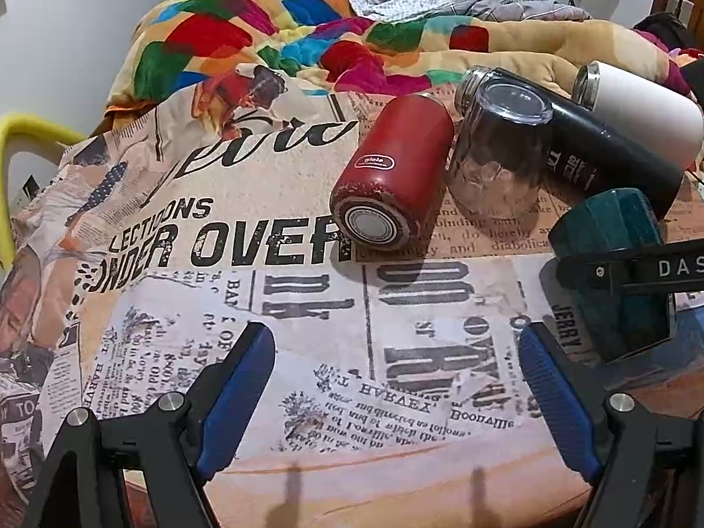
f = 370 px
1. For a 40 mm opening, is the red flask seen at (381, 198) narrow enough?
No
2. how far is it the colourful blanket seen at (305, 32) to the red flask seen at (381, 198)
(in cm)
The distance from the colourful blanket seen at (305, 32) to the red flask seen at (381, 198) is 75.4 cm.
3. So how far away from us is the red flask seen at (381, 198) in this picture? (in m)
The range from the camera to the red flask seen at (381, 198) is 0.200 m.
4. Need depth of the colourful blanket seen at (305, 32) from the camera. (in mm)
The colourful blanket seen at (305, 32) sits 762 mm from the camera.
